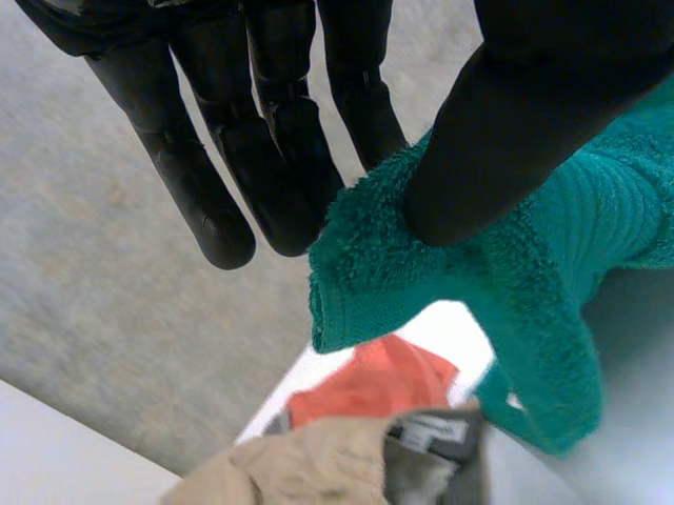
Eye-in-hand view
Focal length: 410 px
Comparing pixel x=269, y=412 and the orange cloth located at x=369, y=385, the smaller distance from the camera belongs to the orange cloth located at x=369, y=385.
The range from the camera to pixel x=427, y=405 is 40 cm.
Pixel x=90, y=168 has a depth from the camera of 63 cm.
